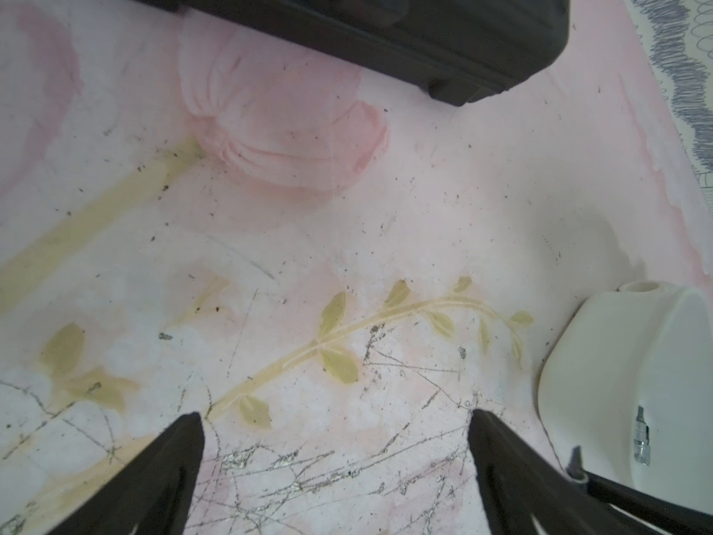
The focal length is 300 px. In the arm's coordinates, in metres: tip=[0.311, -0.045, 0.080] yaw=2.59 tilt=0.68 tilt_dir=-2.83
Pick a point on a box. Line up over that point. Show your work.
Box: at (636, 371)
Going straight down, the gripper lands at: (277, 372)
Offset right in the picture ~ 0.222 m
Offset up in the picture ~ -0.016 m
Picture right, in the arm's axes = (cos(yaw), sin(yaw)) = (cos(2.59), sin(2.59)) = (-0.852, 0.524)
Picture up, in the arm's axes = (-sin(yaw), cos(yaw)) = (-0.524, -0.852)
Move = offset right * picture right + offset up * picture up = 0.222 * (-0.852, 0.524) + (-0.016) * (-0.524, -0.852) = (-0.181, 0.130) m
New position = tip + move = (0.311, -0.045) + (-0.181, 0.130) = (0.130, 0.085) m
Distance to move = sqrt((-0.181)**2 + 0.130**2) = 0.223 m
Already lined up (within 0.02 m)? 0.223 >= 0.02, so no
